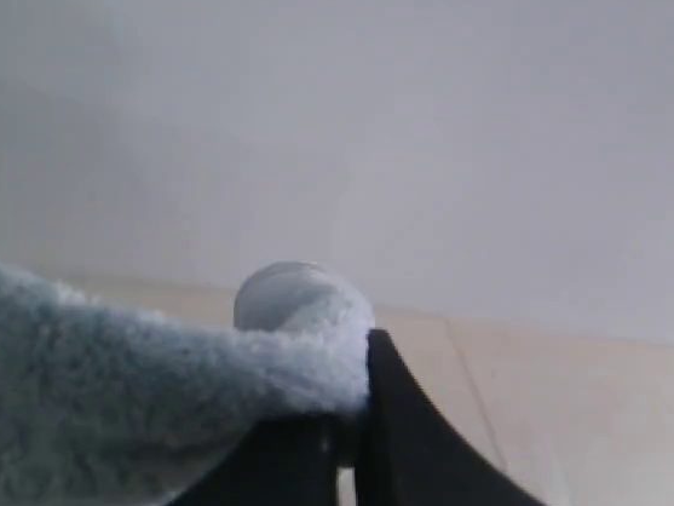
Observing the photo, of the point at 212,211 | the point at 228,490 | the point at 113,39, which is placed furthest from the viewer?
the point at 212,211

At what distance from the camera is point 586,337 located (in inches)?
27.74

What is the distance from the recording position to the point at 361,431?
0.095 meters

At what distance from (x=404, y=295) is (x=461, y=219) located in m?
0.118

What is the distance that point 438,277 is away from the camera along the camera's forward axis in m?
0.579

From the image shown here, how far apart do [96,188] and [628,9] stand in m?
0.376

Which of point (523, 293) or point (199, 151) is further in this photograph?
point (523, 293)

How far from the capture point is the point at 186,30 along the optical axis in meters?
0.336

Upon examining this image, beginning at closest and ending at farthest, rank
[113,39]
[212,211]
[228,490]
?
[228,490] → [113,39] → [212,211]

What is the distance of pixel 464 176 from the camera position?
46.8cm

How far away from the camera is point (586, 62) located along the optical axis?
0.394 m

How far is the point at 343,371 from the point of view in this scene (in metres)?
0.098

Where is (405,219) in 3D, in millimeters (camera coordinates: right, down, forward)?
(58, -28, 502)

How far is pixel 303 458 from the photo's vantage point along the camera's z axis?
75 mm

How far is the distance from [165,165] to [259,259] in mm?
133

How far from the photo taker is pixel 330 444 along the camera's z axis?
7.9 cm

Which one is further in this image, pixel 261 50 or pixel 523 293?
pixel 523 293

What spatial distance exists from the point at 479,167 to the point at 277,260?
0.624ft

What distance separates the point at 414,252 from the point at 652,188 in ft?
0.693

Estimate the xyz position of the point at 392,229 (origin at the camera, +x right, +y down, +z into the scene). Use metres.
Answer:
(0.048, -0.020, 0.512)

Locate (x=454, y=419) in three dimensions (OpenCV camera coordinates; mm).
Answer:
(107, 151, 554)

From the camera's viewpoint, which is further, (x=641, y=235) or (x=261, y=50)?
(x=641, y=235)

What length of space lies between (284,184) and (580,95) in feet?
0.733
